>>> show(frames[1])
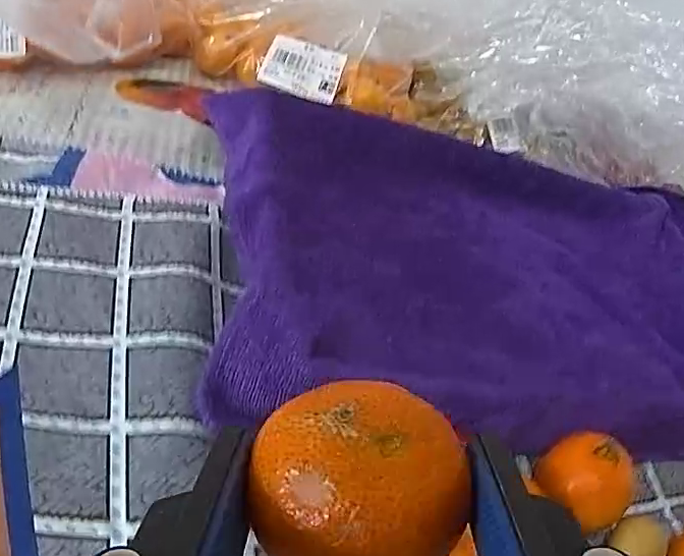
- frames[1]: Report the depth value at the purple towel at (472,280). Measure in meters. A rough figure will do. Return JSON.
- {"result_m": 0.34}
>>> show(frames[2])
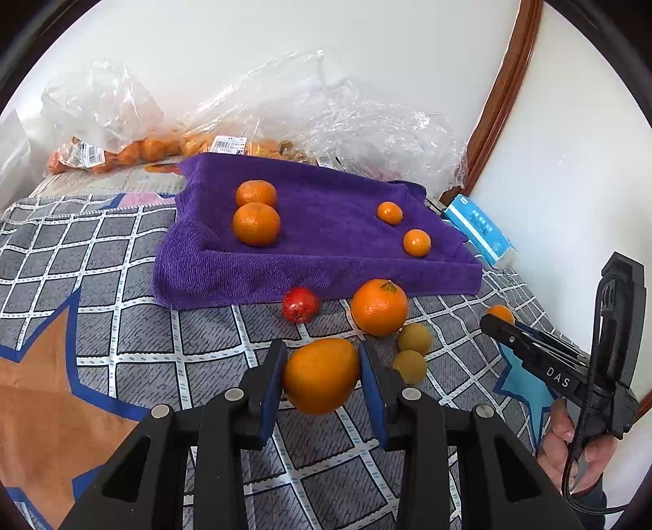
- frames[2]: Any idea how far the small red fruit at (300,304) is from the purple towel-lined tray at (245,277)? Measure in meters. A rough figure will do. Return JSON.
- {"result_m": 0.04}
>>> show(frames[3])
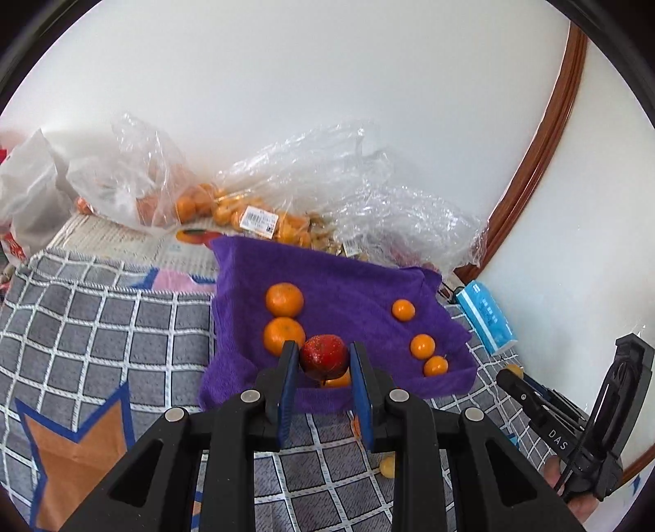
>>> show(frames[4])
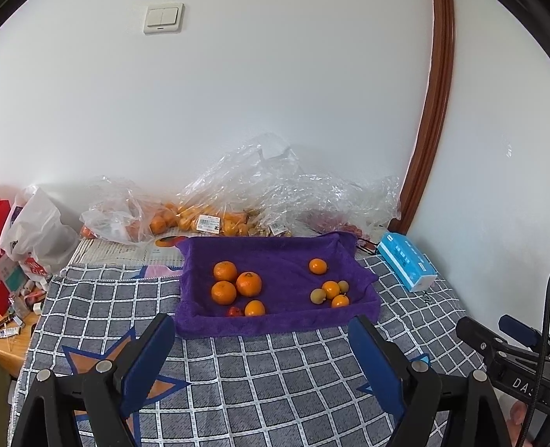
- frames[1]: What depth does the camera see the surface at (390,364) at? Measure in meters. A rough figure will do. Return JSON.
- {"result_m": 0.27}
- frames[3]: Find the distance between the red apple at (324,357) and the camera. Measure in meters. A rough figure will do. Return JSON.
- {"result_m": 0.11}
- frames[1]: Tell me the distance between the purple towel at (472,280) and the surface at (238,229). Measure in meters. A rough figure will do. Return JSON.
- {"result_m": 0.14}
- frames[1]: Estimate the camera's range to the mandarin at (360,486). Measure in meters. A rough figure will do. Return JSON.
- {"result_m": 0.10}
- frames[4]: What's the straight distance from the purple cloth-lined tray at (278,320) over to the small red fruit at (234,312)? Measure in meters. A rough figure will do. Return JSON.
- {"result_m": 0.07}
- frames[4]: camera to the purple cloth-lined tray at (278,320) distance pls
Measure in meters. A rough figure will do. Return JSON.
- {"result_m": 0.33}
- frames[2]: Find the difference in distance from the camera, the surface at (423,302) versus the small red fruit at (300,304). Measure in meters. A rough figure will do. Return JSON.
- {"result_m": 0.08}
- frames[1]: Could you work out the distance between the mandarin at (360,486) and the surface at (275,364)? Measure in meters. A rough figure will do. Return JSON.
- {"result_m": 0.11}
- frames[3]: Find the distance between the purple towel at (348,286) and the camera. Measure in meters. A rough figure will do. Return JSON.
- {"result_m": 0.38}
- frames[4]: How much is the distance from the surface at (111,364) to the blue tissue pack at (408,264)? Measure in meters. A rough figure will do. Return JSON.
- {"result_m": 0.56}
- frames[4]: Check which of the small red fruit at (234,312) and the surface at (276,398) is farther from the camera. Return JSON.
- {"result": "small red fruit at (234,312)"}
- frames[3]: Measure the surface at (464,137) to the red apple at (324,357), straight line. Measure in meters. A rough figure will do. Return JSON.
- {"result_m": 0.60}
